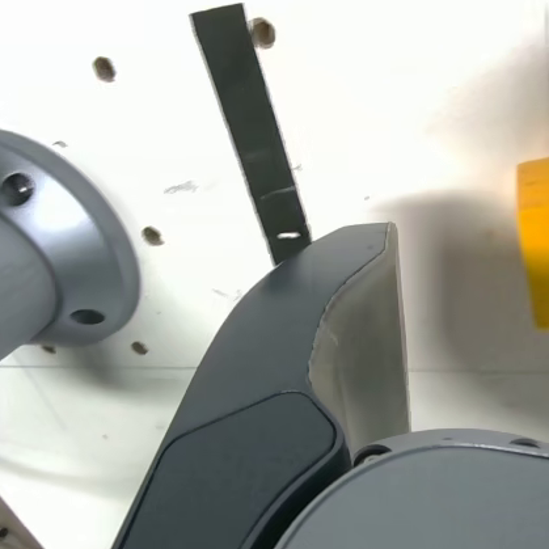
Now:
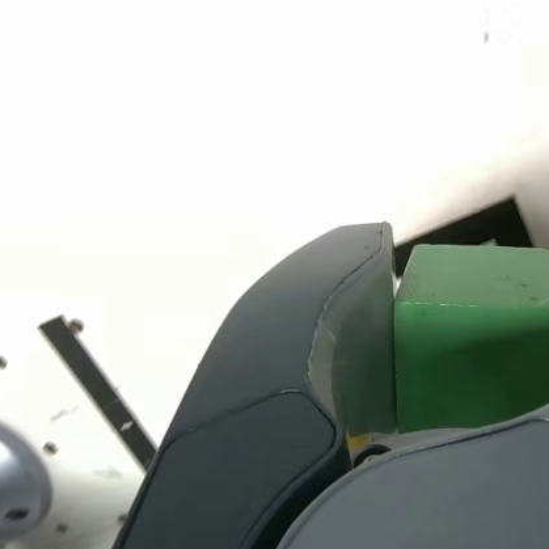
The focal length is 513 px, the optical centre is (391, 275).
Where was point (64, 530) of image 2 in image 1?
[143, 351]
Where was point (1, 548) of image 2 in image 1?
[51, 349]
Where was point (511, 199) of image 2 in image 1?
out of view
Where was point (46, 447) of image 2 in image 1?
[148, 232]
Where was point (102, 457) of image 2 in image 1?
[231, 274]
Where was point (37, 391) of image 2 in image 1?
[157, 137]
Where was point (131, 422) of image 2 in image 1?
[298, 233]
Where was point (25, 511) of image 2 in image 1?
[100, 316]
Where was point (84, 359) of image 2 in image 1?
[259, 102]
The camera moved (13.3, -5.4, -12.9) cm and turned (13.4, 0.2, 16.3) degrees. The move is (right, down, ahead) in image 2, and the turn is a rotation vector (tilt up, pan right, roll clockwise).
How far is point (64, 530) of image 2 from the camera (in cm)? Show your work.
Match in image 1: (143, 351)
Lens distortion: small
With the camera's turn undone = (143, 351) rotated by (-13.4, -0.2, -16.3) degrees = (172, 554)
Shift in x = 172 - 64 = 108 px
Pixels from centre = 172 - 391 = -219 px
Depth = (focal length * move right - pixels from centre * move ahead) / shift = (513 * 13.3 - (-219) * (-12.9)) / 108 = (6822.9 - 2825.1) / 108 = 3997.8 / 108 = 37.0 cm
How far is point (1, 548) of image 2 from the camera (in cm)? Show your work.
Match in image 1: (51, 349)
Lens distortion: small
With the camera's turn undone = (51, 349) rotated by (-13.4, -0.2, -16.3) degrees = (74, 582)
Shift in x = 74 - 1 = 73 px
Pixels from centre = 74 - 391 = -317 px
Depth = (focal length * move right - pixels from centre * move ahead) / shift = (513 * 13.3 - (-317) * (-12.9)) / 73 = (6822.9 - 4089.3) / 73 = 2733.6 / 73 = 37.4 cm
